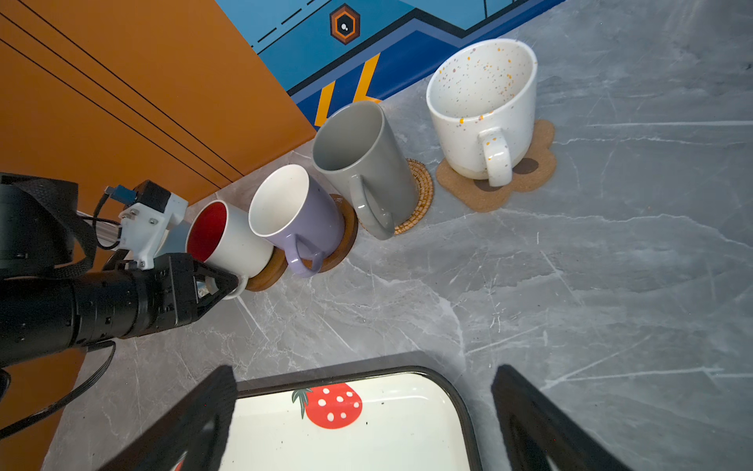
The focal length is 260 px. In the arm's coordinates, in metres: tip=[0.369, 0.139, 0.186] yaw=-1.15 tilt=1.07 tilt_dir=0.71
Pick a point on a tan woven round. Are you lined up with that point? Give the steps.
Tan woven round: pixel (422, 175)
Spot straight below the gripper: (454, 386)
Gap right in the image ≈ -0.005 m
Gap up in the image ≈ 0.218 m
Image right, in the arm's axes = (cos(yaw), sin(yaw)) = (cos(-1.15), sin(-1.15)) = (0.408, -0.913)
Image up, in the arm's axes = (-sin(yaw), cos(yaw)) = (0.913, 0.408)
Move = gap right × image right + gap up × image up = -0.005 × (0.408, -0.913) + 0.218 × (0.913, 0.408) = (0.197, 0.094) m
Goal = tip + move = (0.369, 0.139) + (0.197, 0.094) = (0.566, 0.233) m
Length of the move = √(0.197² + 0.094²) = 0.218 m
Lined up (within 0.02 m)? 0.218 ≥ 0.02, so no
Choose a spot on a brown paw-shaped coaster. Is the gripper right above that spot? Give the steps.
Brown paw-shaped coaster: pixel (482, 197)
Spot straight below the gripper: (454, 386)
Gap right in the image ≈ 0.056 m
Gap up in the image ≈ 0.166 m
Image right, in the arm's axes = (cos(yaw), sin(yaw)) = (cos(-1.15), sin(-1.15)) = (0.408, -0.913)
Image up, in the arm's axes = (-sin(yaw), cos(yaw)) = (0.913, 0.408)
Move = gap right × image right + gap up × image up = 0.056 × (0.408, -0.913) + 0.166 × (0.913, 0.408) = (0.174, 0.017) m
Goal = tip + move = (0.369, 0.139) + (0.174, 0.017) = (0.543, 0.156) m
Length of the move = √(0.174² + 0.017²) = 0.175 m
Lined up (within 0.02 m)? 0.175 ≥ 0.02, so no
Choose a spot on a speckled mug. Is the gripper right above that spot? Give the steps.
Speckled mug: pixel (482, 85)
Spot straight below the gripper: (454, 386)
Gap right in the image ≈ 0.081 m
Gap up in the image ≈ 0.253 m
Image right, in the arm's axes = (cos(yaw), sin(yaw)) = (cos(-1.15), sin(-1.15)) = (0.408, -0.913)
Image up, in the arm's axes = (-sin(yaw), cos(yaw)) = (0.913, 0.408)
Move = gap right × image right + gap up × image up = 0.081 × (0.408, -0.913) + 0.253 × (0.913, 0.408) = (0.264, 0.029) m
Goal = tip + move = (0.369, 0.139) + (0.264, 0.029) = (0.633, 0.168) m
Length of the move = √(0.264² + 0.029²) = 0.266 m
Lined up (within 0.02 m)? 0.266 ≥ 0.02, so no
